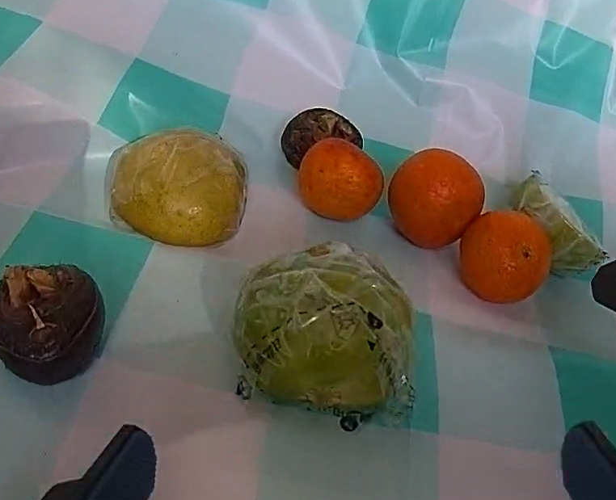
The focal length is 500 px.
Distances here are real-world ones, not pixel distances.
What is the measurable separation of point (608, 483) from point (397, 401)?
78 millimetres

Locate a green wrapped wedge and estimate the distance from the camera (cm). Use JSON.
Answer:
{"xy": [556, 224], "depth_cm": 20.7}

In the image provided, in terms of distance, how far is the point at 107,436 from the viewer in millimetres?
128

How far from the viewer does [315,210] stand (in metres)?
0.220

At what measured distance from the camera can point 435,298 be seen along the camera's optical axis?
0.204 meters

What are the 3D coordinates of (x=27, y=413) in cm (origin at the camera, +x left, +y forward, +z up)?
(8.5, 12.6, -4.6)

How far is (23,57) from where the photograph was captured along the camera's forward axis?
19.5 cm

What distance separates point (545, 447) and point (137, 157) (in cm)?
19.4

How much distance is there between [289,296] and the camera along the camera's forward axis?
142 mm

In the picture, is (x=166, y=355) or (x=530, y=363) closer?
(x=166, y=355)

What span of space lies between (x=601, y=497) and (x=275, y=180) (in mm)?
196

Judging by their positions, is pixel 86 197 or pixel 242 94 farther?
pixel 242 94

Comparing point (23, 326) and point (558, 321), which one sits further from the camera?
point (558, 321)

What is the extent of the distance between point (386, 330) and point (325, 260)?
0.091 ft

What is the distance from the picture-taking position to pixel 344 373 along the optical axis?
0.451ft

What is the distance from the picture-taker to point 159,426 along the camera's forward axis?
135 mm

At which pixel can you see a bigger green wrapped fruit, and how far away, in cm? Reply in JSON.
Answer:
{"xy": [326, 329], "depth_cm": 13.5}

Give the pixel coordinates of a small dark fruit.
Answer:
[321, 132]

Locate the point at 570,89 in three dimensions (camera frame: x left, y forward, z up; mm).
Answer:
(-163, 273, 106)

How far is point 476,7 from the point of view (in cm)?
25.7
